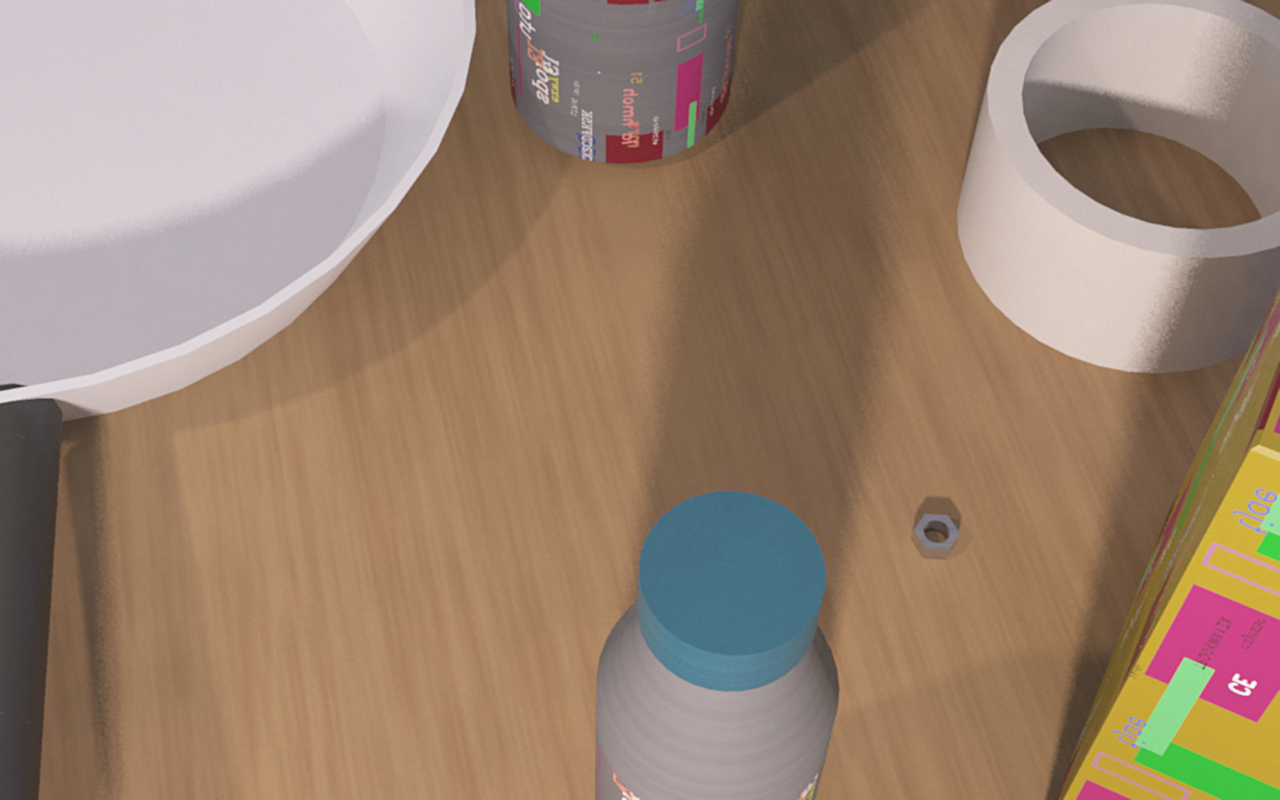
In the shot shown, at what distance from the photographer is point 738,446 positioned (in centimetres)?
47.8

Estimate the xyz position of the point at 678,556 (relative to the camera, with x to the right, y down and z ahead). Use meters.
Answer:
(0.006, 0.025, 0.307)

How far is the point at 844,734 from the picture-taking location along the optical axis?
17.14 inches

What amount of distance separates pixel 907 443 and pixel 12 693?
0.222 metres

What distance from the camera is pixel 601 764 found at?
35.2cm

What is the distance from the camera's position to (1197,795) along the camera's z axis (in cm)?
36.6

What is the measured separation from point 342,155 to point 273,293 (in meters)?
0.049

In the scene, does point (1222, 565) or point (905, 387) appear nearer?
point (1222, 565)

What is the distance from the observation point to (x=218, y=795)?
1.390ft

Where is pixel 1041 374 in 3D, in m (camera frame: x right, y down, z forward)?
(0.103, -0.007, 0.493)

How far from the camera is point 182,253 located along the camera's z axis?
1.651 feet

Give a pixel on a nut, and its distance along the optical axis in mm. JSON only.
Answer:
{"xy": [937, 526], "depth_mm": 464}

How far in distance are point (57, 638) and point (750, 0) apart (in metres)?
0.270

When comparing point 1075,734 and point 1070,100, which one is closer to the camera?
point 1075,734

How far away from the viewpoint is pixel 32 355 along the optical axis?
0.484 m

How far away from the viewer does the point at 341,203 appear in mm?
514

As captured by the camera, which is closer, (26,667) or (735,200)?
(26,667)

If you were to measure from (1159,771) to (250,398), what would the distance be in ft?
0.789
